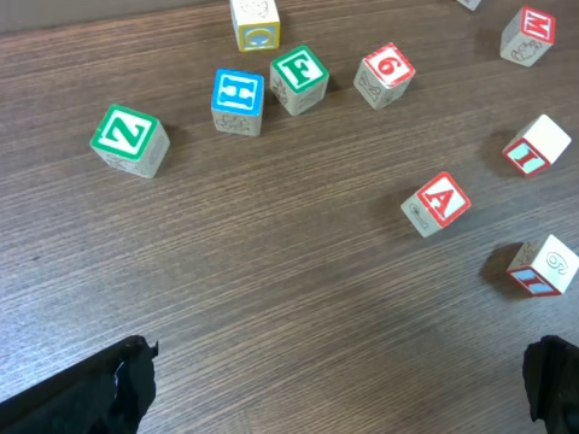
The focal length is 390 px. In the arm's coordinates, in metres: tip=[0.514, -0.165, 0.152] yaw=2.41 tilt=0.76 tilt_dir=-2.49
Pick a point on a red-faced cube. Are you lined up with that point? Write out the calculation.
Red-faced cube: at (385, 71)
Where the gripper would land if lowered vertically: (300, 342)
Offset right in the image: about 0.049 m
Offset up in the image: about 0.181 m
Image right, in the arm's axes = (cos(yaw), sin(yaw)) = (cos(2.41), sin(2.41)) = (-0.744, 0.668)
Image up, in the arm's axes = (-sin(yaw), cos(yaw)) = (-0.668, -0.744)
Move = offset right * image right + offset up * image up = 0.049 * (-0.744, 0.668) + 0.181 * (-0.668, -0.744) = (-0.157, -0.102) m
Goal = tip + move = (0.514, -0.165) + (-0.157, -0.102) = (0.357, -0.267) m
Distance to move = sqrt((-0.157)^2 + (-0.102)^2) = 0.187 m
Lined up (within 0.02 m)? 0.187 >= 0.02, so no
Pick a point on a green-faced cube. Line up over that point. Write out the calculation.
Green-faced cube: at (299, 72)
Where the gripper would land if lowered vertically: (300, 342)
Offset right in the image: about -0.011 m
Offset up in the image: about 0.171 m
Image right, in the arm's axes = (cos(yaw), sin(yaw)) = (cos(2.41), sin(2.41)) = (-0.744, 0.668)
Image up, in the arm's axes = (-sin(yaw), cos(yaw)) = (-0.668, -0.744)
Move = offset right * image right + offset up * image up = -0.011 * (-0.744, 0.668) + 0.171 * (-0.668, -0.744) = (-0.106, -0.135) m
Goal = tip + move = (0.514, -0.165) + (-0.106, -0.135) = (0.408, -0.300) m
Distance to move = sqrt((-0.106)^2 + (-0.135)^2) = 0.172 m
Lined up before the move (within 0.02 m)? 0.172 >= 0.02, so no
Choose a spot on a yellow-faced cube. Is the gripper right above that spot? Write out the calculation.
Yellow-faced cube: at (258, 25)
Where the gripper would land if lowered vertically: (300, 342)
Offset right in the image: about -0.040 m
Offset up in the image: about 0.208 m
Image right, in the arm's axes = (cos(yaw), sin(yaw)) = (cos(2.41), sin(2.41)) = (-0.744, 0.668)
Image up, in the arm's axes = (-sin(yaw), cos(yaw)) = (-0.668, -0.744)
Move = offset right * image right + offset up * image up = -0.040 * (-0.744, 0.668) + 0.208 * (-0.668, -0.744) = (-0.109, -0.181) m
Goal = tip + move = (0.514, -0.165) + (-0.109, -0.181) = (0.405, -0.346) m
Distance to move = sqrt((-0.109)^2 + (-0.181)^2) = 0.211 m
Lined up (within 0.02 m)? 0.211 >= 0.02, so no
